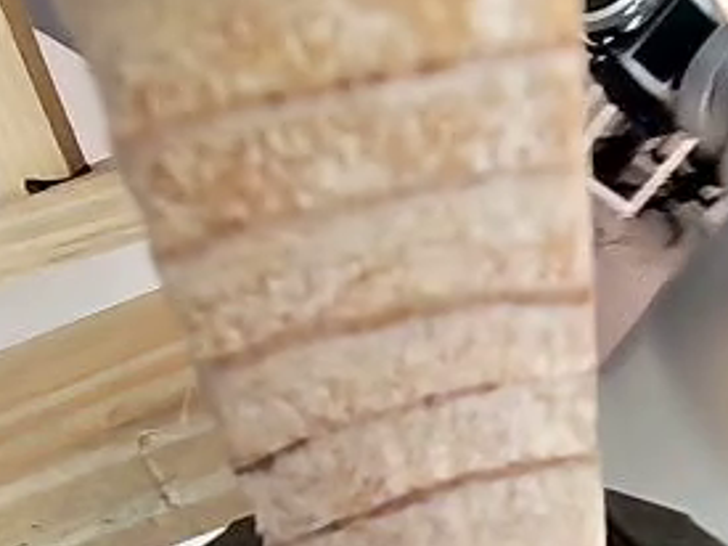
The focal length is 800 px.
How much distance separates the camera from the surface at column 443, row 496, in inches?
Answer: 2.6 in
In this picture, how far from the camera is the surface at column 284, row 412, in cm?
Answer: 6.6 cm
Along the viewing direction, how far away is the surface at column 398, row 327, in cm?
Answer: 6.5 cm
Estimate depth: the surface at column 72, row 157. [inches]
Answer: 8.3 in
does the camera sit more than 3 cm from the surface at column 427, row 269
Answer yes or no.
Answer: yes
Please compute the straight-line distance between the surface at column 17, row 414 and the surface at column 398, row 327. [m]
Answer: 0.071 m
